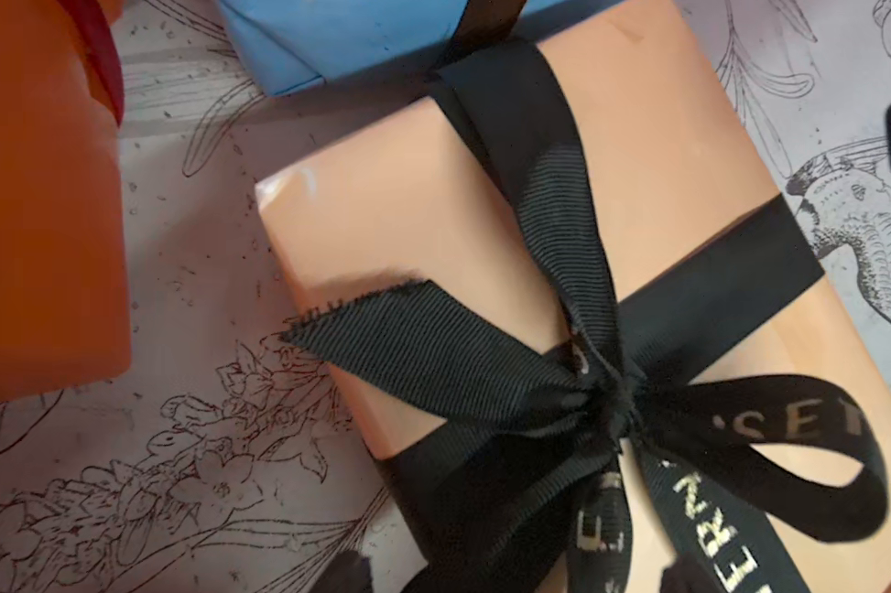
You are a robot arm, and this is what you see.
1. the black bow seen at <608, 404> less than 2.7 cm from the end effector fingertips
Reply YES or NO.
NO
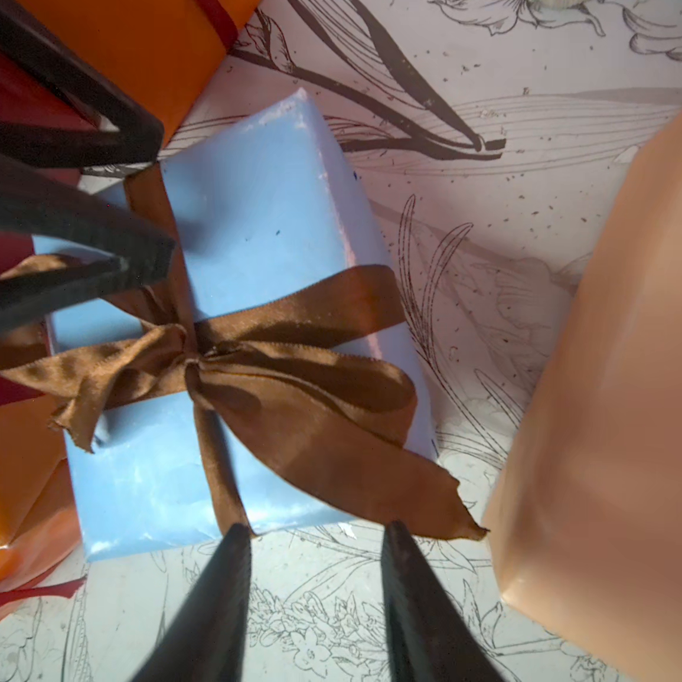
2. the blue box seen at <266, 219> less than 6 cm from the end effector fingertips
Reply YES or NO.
NO
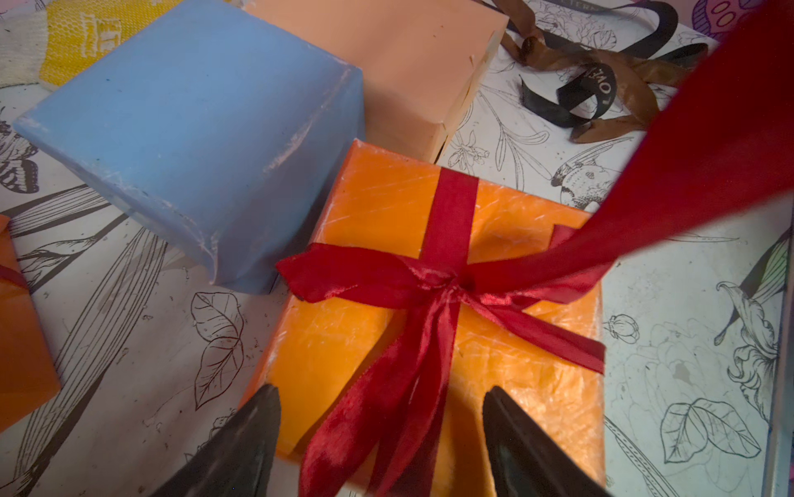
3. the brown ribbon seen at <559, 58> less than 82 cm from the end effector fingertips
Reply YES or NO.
YES
